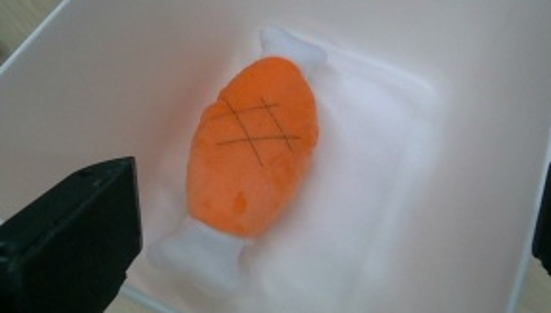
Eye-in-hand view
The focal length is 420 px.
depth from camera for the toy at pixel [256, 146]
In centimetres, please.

24.4 cm

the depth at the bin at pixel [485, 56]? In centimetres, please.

26.9 cm

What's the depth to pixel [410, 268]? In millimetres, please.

256 mm

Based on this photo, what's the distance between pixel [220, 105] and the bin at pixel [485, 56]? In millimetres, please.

179 mm

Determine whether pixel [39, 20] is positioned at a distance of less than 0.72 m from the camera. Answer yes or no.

Yes

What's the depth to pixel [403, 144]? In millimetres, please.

304 mm

